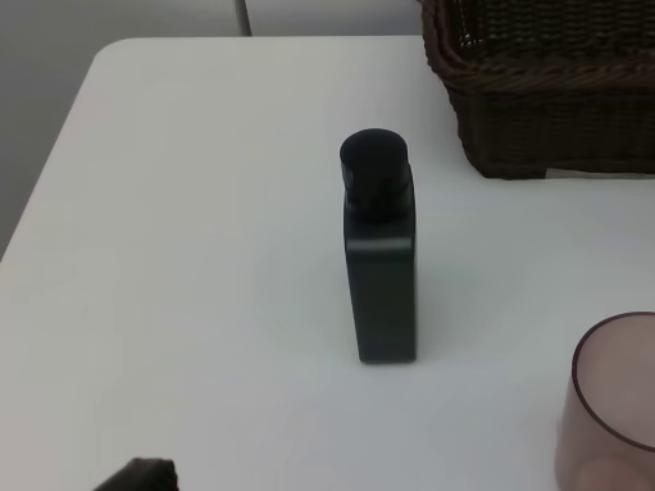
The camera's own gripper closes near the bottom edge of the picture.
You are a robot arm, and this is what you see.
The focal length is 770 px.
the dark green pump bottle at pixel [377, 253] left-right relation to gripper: left
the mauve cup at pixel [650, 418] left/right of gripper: right
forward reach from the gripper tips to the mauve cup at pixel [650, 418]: 208 mm
